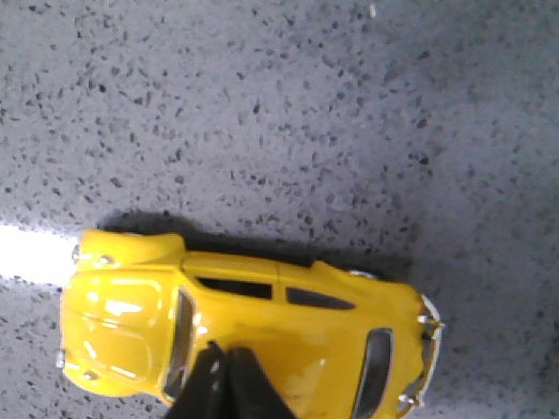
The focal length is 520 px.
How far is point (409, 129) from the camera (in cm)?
15.8
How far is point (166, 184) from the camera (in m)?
0.162
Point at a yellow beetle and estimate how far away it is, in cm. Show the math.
Position in the image: (344, 342)
Endpoints: (62, 299), (432, 369)
Size in pixels = √((432 - 62)² + (369 - 299)²) = 377 px
Real size ≈ 10.4 cm
Distance from the camera = focal length × real size / size in pixels = 520 × 10.4 / 377 = 14.3 cm
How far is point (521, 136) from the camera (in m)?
0.157
